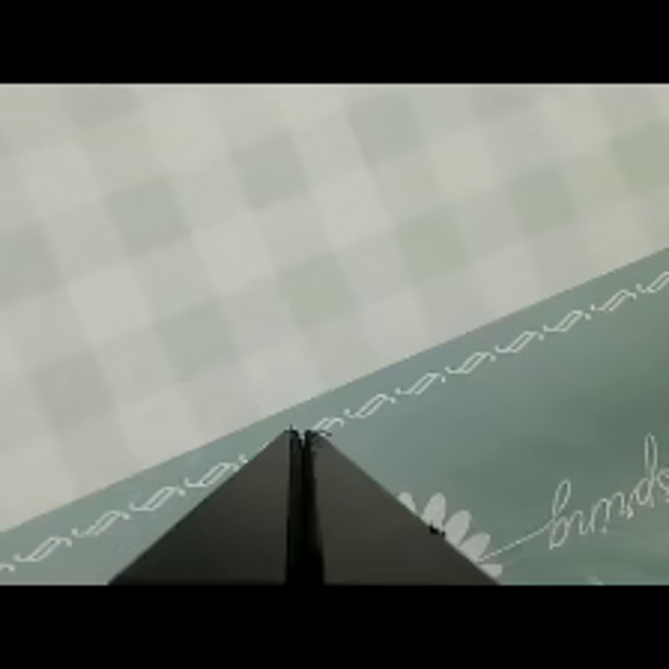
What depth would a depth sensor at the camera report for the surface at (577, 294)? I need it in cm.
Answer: Depth: 45.5 cm.
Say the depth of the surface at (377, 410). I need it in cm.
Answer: Maybe 43.4 cm.
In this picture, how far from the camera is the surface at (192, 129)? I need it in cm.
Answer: Somewhere near 42.0 cm.
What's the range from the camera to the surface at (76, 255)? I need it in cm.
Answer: Depth: 40.9 cm.
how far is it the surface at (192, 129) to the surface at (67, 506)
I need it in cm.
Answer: Roughly 22.9 cm.
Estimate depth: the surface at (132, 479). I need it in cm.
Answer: The surface at (132, 479) sits about 41.3 cm away.
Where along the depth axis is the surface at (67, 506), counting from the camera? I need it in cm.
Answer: It's about 40.8 cm away.
